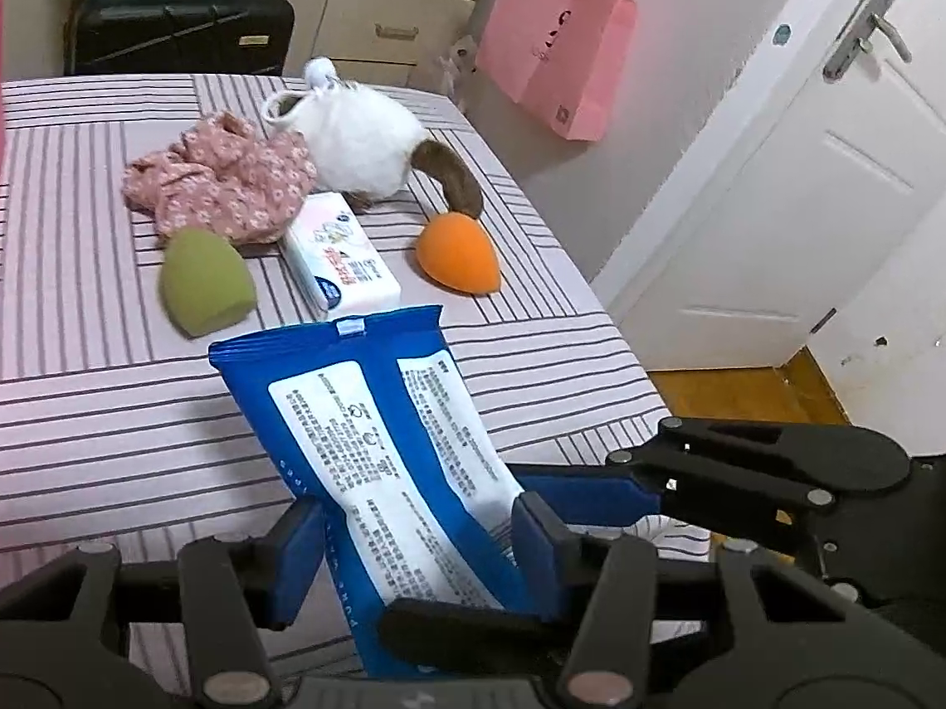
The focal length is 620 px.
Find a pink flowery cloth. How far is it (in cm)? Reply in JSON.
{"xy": [221, 179], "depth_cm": 29.9}
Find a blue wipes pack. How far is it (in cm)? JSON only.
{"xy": [358, 408], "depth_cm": 17.6}
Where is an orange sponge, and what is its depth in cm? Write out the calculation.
Position in the image: (455, 250)
Edges: (444, 213), (467, 293)
Apparent span = √((467 - 444)² + (293 - 213)²) = 83 px
Actual span ≈ 4.6 cm
Distance = focal length · actual span / apparent span = 620 · 4.6 / 83 = 34.4 cm
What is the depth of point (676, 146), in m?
0.85
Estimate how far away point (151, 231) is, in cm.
30.1
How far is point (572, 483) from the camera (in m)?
0.18
